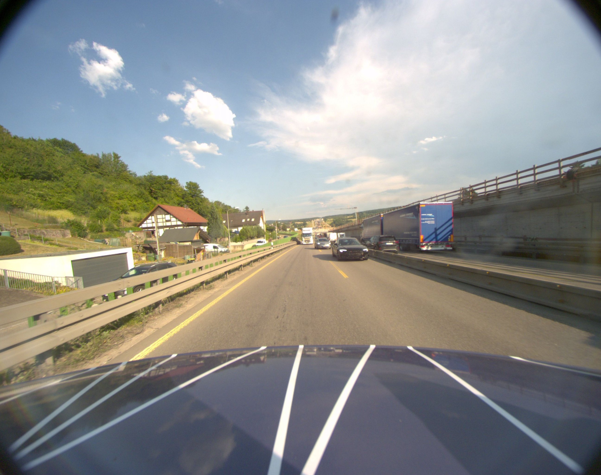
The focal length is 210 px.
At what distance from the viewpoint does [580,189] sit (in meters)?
11.8

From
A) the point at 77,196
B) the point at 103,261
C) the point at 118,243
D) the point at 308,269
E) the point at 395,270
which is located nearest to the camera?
the point at 395,270

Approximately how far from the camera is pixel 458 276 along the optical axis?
6534 millimetres

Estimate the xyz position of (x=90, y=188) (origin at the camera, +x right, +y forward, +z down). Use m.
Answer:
(-42.58, 42.58, -10.24)

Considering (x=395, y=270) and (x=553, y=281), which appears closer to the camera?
(x=553, y=281)

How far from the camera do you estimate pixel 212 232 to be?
3979 cm

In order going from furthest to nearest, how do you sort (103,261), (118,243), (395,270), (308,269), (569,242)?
(118,243) > (103,261) > (569,242) > (308,269) > (395,270)

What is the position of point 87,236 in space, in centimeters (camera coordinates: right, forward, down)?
(-3087, 3040, -50)

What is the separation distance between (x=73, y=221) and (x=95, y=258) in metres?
22.5

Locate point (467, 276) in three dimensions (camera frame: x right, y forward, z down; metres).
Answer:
(4.88, 6.22, 1.08)

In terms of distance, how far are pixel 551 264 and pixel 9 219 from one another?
53.9 m

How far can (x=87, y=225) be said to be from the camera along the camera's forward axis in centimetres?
3301

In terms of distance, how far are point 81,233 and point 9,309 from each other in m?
25.5

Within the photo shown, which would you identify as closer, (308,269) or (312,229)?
(308,269)

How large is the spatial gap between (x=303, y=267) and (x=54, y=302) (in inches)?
559

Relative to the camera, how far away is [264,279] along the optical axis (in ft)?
28.0

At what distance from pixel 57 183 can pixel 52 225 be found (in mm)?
22468

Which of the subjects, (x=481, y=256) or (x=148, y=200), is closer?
(x=481, y=256)

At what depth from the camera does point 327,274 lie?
9.08m

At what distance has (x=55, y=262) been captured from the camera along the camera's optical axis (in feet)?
44.4

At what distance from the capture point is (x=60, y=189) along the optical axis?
3984 centimetres

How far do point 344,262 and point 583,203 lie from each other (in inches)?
561

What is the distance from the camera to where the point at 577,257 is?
9.47m
